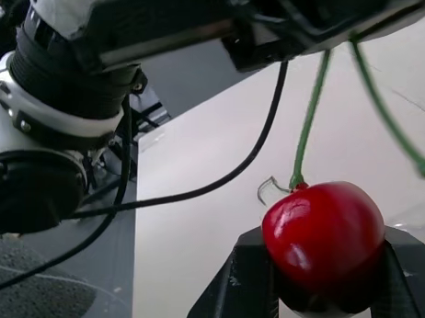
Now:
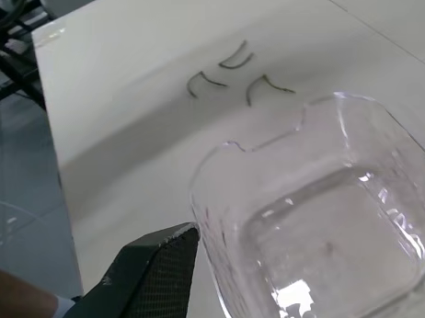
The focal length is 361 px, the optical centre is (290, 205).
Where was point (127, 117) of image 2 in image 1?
[199, 222]
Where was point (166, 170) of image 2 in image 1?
hidden
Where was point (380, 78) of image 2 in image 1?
out of view
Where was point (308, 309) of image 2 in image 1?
out of view
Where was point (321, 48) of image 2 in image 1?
[396, 151]
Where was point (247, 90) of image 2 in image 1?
hidden
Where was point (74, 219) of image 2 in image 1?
out of view
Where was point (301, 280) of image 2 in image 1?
out of view
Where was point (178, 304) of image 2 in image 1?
on the gripper
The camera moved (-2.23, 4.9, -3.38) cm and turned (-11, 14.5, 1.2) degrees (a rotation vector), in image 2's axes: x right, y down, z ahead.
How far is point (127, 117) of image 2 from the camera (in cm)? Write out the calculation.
Match in image 1: (199, 222)
Lens distortion: small
Corrected for the turn = (199, 222) rotated by (11, -14.5, -1.2) degrees = (91, 153)
Shift in x = 91 − 127 = -36 px
Pixels from centre = 91 − 290 = -199 px
Depth = (focal length × move right − pixels from centre × move ahead) / shift = (361 × (-2.23) − (-199) × (-3.38)) / (-36) = (-805.03 − 672.62) / (-36) = -1477.65 / (-36) = 41.0 cm
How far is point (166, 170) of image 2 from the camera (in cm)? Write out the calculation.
Match in image 1: hidden, so can't triangulate
Depth by eye ≈ 35.8 cm
